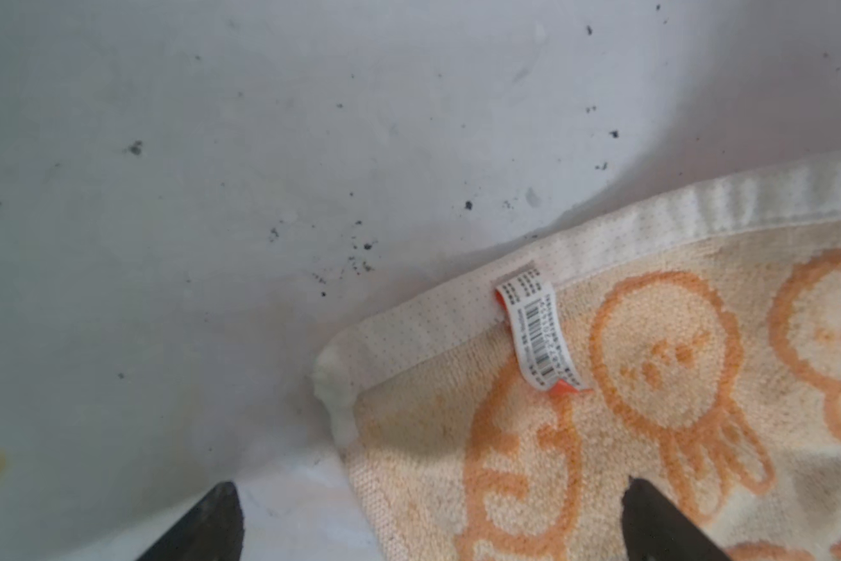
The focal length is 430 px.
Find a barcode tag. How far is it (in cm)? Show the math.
Location: (529, 299)
Edge pixels: (518, 274), (554, 385)
Span in the image = sqrt((554 - 518)**2 + (385 - 274)**2) = 117 px
True span ~ 3.3 cm
Depth = focal length * true span / span in the image = 430 * 3.3 / 117 = 12.1 cm
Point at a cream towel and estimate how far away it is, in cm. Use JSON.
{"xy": [816, 318], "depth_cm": 13.5}
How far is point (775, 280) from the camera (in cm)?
13.4
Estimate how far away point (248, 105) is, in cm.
10.1
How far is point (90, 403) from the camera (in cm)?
9.7
